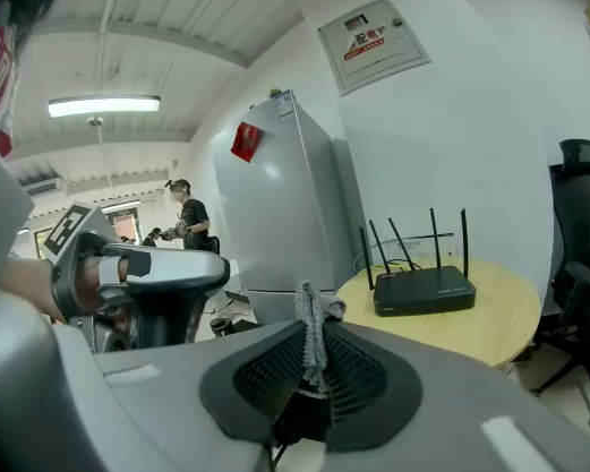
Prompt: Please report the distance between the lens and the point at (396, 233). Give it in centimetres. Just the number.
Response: 45.0

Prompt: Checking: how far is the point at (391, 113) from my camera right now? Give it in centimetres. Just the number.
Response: 56.5

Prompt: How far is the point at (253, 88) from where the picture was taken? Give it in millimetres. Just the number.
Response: 1302

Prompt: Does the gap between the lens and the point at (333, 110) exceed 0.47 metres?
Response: yes

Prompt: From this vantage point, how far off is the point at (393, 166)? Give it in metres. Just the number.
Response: 0.626

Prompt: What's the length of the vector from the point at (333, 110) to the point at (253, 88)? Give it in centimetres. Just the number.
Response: 94.8

